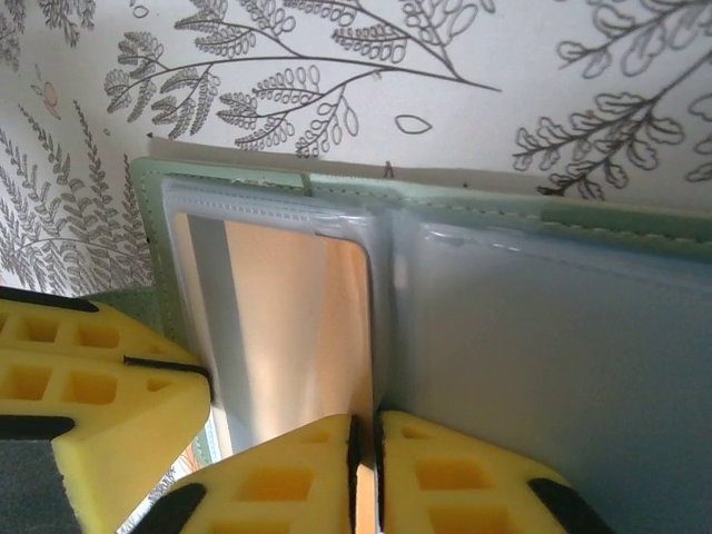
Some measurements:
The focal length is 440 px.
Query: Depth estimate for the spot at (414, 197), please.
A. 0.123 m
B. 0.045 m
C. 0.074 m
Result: C. 0.074 m
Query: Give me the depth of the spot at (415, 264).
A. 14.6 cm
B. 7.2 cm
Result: B. 7.2 cm
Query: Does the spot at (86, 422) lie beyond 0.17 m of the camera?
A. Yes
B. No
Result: B. No
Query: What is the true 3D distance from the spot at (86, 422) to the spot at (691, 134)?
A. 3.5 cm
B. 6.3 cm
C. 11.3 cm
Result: C. 11.3 cm
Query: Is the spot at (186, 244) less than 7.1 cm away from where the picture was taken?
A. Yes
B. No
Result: B. No
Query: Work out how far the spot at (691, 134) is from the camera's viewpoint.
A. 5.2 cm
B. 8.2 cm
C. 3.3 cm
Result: A. 5.2 cm
